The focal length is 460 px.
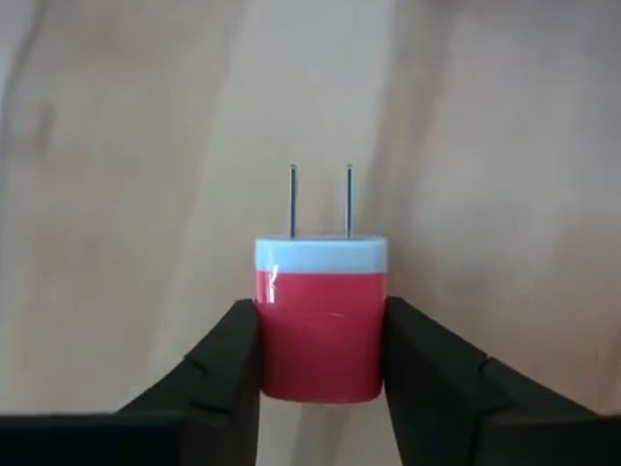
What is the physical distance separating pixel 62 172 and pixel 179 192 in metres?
0.032

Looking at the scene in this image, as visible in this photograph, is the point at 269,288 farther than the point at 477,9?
No

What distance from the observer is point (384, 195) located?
119 millimetres

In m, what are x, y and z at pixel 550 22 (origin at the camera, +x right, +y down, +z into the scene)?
(0.059, -0.052, 0.118)

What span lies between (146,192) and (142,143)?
13 millimetres

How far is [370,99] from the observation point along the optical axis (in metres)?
0.118

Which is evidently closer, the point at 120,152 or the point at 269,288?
the point at 269,288

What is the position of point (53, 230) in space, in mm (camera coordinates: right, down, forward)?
(-68, -1, 118)

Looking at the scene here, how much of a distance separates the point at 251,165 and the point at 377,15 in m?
0.049

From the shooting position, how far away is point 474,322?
12.0 cm

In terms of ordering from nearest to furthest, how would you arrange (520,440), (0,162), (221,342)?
(520,440)
(221,342)
(0,162)

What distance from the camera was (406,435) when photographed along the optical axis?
0.283 ft

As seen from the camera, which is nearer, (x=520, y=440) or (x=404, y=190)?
(x=520, y=440)

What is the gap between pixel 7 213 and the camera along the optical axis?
11.7 centimetres

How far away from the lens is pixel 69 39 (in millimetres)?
116

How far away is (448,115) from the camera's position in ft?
0.388

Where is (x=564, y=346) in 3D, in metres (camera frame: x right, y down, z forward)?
(0.064, 0.029, 0.121)

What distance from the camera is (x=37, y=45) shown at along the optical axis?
0.116 m

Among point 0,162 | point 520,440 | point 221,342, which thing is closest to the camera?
point 520,440

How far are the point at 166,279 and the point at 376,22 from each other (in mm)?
84

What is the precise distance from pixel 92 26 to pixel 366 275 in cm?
9.4

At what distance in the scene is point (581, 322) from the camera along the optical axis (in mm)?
120

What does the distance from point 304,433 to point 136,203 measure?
0.075m
